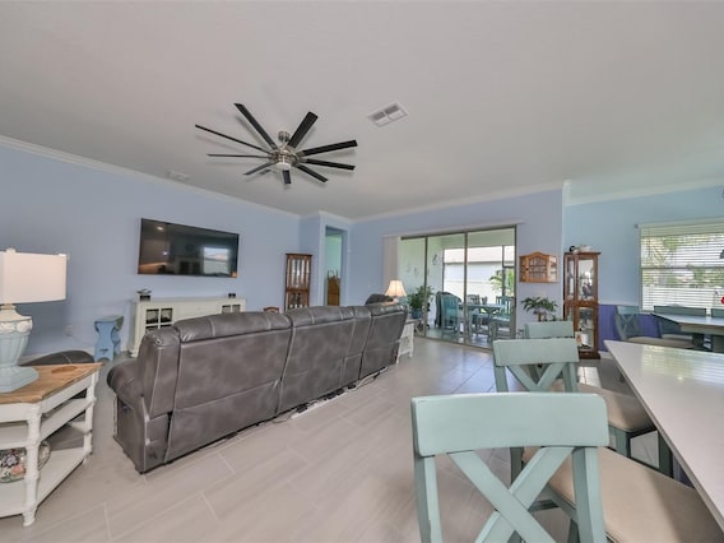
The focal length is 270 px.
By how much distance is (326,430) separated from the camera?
2.06 metres

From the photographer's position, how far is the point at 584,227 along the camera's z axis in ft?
16.3

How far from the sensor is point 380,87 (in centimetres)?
218

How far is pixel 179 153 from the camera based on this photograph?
10.7 feet

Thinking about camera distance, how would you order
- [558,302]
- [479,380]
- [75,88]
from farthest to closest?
[558,302]
[479,380]
[75,88]

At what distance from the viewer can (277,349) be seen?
1853 millimetres

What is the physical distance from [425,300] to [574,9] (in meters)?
4.70

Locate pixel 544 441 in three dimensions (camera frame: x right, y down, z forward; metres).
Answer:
(0.42, 0.40, 0.66)

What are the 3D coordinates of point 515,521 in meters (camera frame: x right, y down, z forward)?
(0.34, 0.56, 0.63)

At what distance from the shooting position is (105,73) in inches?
78.4

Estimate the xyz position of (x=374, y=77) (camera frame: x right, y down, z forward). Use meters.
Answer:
(0.08, -1.48, 2.07)

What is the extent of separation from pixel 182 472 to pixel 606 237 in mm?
6302

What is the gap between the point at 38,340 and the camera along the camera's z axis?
314 cm

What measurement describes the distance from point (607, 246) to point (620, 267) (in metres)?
0.38

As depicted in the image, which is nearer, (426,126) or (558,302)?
(426,126)

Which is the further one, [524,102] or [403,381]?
[403,381]

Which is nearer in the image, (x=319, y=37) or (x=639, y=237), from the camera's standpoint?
(x=319, y=37)

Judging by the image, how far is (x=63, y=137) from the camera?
2870 millimetres

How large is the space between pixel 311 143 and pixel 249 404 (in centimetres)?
262

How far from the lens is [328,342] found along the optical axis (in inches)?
88.4

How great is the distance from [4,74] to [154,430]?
303 cm

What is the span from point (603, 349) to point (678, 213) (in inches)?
91.3

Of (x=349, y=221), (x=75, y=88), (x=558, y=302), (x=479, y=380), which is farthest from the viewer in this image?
(x=349, y=221)
